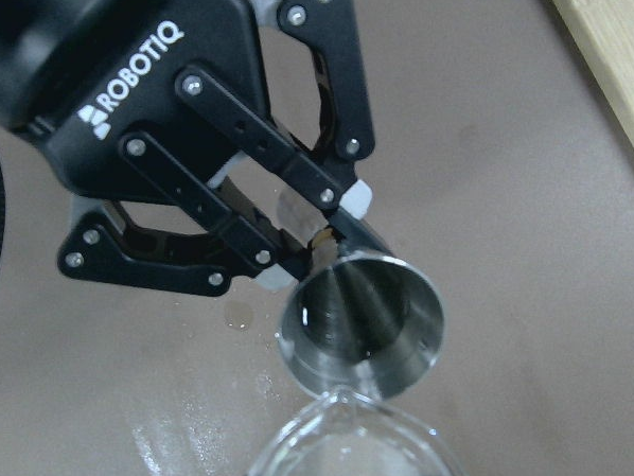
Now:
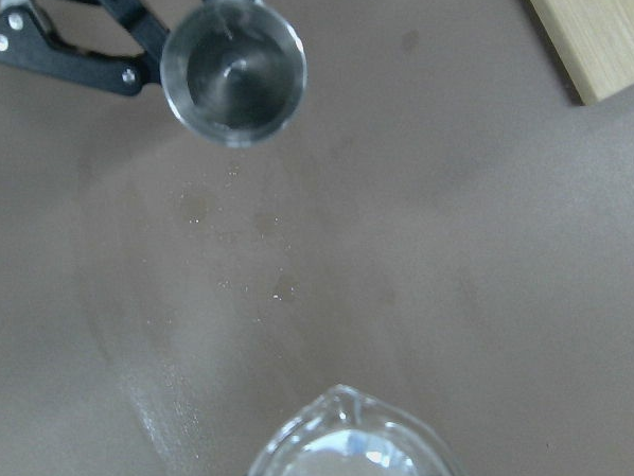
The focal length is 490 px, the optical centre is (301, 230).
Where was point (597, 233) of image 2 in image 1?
out of view
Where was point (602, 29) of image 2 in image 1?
out of view
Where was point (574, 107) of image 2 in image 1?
out of view
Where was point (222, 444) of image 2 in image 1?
out of view
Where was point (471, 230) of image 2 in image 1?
[556, 359]
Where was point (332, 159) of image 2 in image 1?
hidden
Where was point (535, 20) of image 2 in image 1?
[623, 131]
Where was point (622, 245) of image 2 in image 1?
out of view
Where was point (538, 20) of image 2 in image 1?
[626, 131]
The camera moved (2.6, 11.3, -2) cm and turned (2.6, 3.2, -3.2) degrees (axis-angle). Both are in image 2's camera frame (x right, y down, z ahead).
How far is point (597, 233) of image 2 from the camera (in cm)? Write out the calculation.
In image 1: out of view, so can't triangulate
Estimated depth ≈ 35.4 cm
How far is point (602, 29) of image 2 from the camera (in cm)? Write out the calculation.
In image 1: out of view, so can't triangulate
Estimated depth ≈ 33.3 cm
